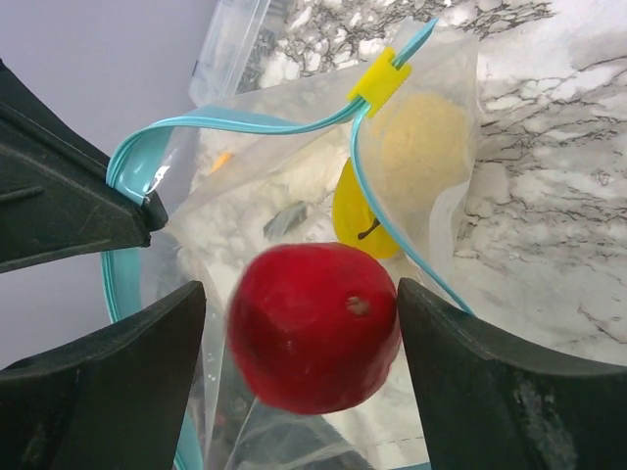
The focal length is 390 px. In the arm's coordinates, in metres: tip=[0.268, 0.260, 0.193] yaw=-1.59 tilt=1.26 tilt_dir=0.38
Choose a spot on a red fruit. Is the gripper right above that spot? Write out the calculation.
Red fruit: pixel (314, 332)
Going straight down, the gripper lands at: (300, 287)
Gap right in the image ≈ 0.019 m
Gap up in the image ≈ -0.017 m
Image right, in the arm's axes = (cos(yaw), sin(yaw)) = (cos(-1.59), sin(-1.59)) = (-0.019, -1.000)
Image up, in the arm's axes = (-sin(yaw), cos(yaw)) = (1.000, -0.019)
Move = gap right × image right + gap up × image up = 0.019 × (-0.019, -1.000) + (-0.017) × (1.000, -0.019) = (-0.017, -0.019) m
Target = tip + move = (0.268, 0.260) + (-0.017, -0.019) = (0.251, 0.241) m
Distance to move = √((-0.017)² + (-0.019)²) = 0.025 m
Lined up (within 0.02 m)? 0.025 ≥ 0.02, so no
